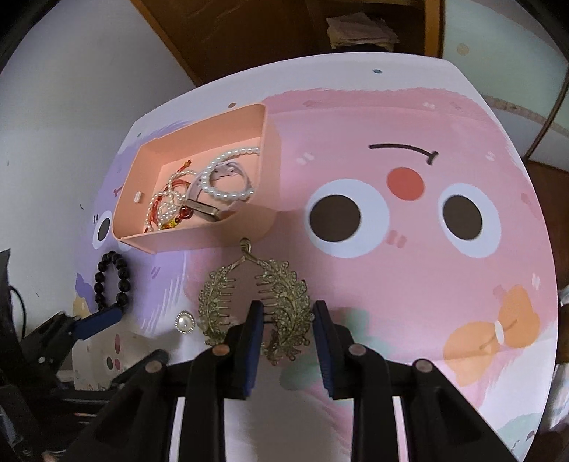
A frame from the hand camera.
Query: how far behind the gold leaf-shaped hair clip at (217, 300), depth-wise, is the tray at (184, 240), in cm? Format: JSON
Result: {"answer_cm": 4.8}
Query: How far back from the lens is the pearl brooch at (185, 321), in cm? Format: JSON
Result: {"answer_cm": 17.7}
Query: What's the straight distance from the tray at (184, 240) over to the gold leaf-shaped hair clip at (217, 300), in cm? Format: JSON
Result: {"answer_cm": 7.4}
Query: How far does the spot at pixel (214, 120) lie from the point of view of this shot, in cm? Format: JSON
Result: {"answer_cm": 20.7}
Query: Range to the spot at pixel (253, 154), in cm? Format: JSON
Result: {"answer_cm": 22.4}
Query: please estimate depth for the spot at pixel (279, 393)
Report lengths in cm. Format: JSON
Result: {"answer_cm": 13.5}
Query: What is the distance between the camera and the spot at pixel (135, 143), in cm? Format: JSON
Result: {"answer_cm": 34.7}
